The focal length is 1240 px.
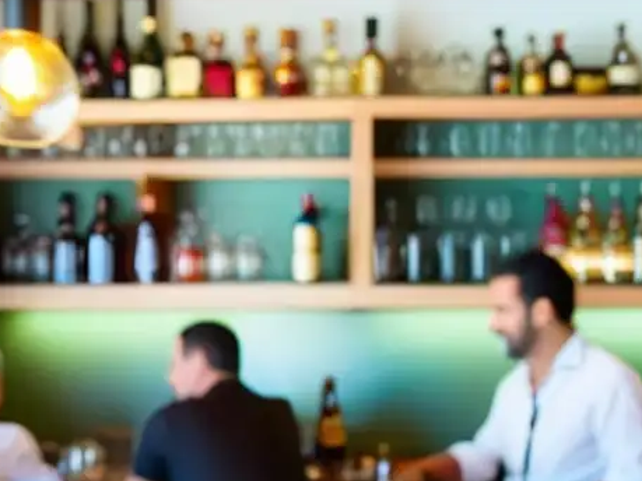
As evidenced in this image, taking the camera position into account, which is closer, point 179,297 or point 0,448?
point 0,448

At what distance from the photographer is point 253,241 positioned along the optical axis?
435 centimetres

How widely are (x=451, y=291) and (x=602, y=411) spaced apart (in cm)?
99

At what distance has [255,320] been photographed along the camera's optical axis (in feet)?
14.9

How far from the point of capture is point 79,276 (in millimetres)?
4424

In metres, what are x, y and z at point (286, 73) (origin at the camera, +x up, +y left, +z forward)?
(0.57, 0.12, 4.34)

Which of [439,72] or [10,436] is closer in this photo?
[10,436]

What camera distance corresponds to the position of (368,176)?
412 centimetres

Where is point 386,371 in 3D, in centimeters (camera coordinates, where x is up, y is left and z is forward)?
(-48, -24, 449)

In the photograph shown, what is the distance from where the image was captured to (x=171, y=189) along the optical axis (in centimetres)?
449

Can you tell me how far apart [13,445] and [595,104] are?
2.18 meters

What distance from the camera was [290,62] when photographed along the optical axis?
437 cm

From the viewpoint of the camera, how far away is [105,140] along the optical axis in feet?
14.4

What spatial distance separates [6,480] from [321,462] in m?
1.57

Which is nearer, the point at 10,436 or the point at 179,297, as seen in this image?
the point at 10,436

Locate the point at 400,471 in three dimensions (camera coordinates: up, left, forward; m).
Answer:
(-0.66, -0.23, 3.52)

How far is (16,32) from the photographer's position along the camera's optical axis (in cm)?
297

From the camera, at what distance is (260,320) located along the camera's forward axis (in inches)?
179

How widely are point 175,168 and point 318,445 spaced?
109cm

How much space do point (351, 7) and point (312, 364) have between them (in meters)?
1.30

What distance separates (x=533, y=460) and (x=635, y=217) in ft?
4.36
